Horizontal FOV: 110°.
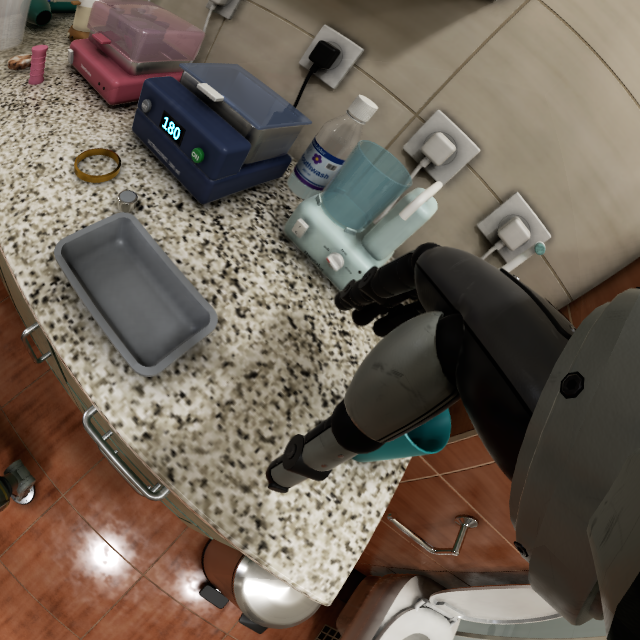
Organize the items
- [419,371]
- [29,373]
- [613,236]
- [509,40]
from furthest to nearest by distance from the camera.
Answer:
[29,373], [613,236], [509,40], [419,371]

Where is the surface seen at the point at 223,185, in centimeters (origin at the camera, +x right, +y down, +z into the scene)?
(-11.5, -16.1, 36.4)

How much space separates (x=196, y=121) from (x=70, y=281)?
0.716 ft

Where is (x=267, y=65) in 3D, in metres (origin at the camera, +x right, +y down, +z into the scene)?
(-0.093, -0.452, 0.466)

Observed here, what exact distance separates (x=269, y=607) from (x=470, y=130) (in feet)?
3.22

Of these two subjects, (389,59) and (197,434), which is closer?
(197,434)

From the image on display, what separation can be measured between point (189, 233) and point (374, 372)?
333 mm

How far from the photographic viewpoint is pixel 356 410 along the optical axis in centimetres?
8.7

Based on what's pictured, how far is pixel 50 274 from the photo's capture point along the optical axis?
239 mm

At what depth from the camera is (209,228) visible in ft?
1.21

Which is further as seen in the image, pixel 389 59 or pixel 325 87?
pixel 325 87

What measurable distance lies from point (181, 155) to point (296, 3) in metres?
0.35

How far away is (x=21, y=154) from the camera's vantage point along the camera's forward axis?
0.26 meters

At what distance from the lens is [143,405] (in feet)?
0.80

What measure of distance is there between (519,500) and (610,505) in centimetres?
2.7

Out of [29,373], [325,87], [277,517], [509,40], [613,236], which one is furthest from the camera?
[29,373]

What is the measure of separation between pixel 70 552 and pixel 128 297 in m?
0.96

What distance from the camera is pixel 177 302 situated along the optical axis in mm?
295

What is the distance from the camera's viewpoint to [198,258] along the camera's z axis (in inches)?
13.46

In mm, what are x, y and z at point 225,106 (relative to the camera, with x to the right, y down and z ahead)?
(-113, -255, 329)

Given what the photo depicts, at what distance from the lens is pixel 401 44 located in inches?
13.88

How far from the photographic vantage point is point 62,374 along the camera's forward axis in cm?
52.9
